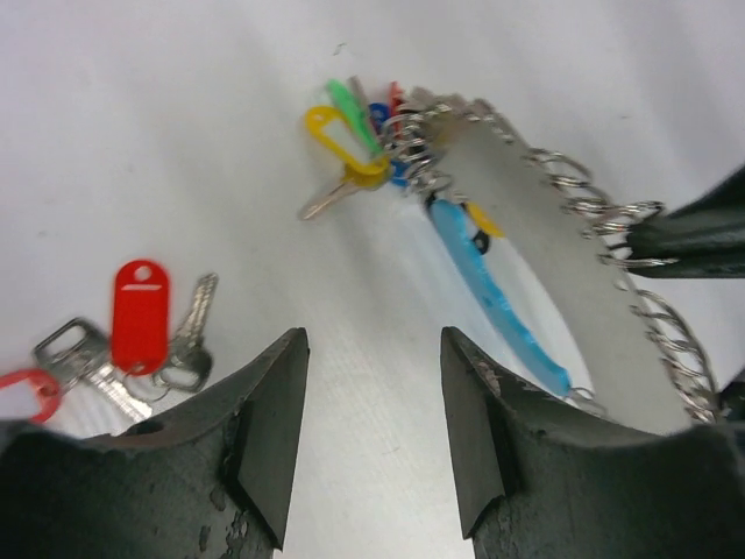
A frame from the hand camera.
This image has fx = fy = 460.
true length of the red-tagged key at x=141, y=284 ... 4.9 cm
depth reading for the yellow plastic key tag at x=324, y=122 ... 23.3 cm
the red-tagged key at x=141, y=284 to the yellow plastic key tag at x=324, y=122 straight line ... 11.8 cm
